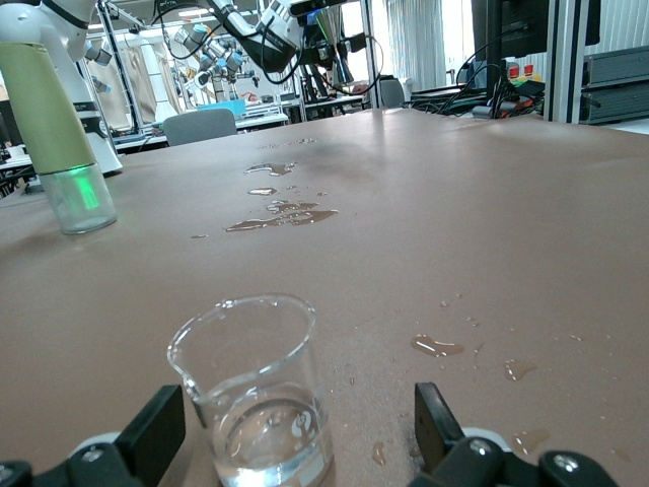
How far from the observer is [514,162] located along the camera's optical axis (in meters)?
0.529

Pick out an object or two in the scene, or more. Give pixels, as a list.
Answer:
- beaker [259, 397]

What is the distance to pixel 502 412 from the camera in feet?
0.518

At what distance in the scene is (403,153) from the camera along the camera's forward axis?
27.98 inches

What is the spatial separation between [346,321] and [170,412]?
0.121m

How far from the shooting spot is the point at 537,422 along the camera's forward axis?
0.151m

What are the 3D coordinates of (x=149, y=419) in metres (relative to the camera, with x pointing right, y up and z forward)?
(-0.056, -0.055, 0.122)

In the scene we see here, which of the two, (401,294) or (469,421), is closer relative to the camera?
(469,421)

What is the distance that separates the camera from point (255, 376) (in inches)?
4.99

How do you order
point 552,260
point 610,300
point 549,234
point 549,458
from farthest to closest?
point 549,234 → point 552,260 → point 610,300 → point 549,458

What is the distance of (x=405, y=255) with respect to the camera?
0.311 metres

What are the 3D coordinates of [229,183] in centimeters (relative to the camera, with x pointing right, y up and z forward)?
(-17.4, 11.1, 70.2)

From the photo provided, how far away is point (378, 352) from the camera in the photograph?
0.205 metres

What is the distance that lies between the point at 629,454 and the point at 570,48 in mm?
721

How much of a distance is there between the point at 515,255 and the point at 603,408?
0.144 metres

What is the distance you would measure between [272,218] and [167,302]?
0.616 ft

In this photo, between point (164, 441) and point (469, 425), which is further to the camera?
point (469, 425)

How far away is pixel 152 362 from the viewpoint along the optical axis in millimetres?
227
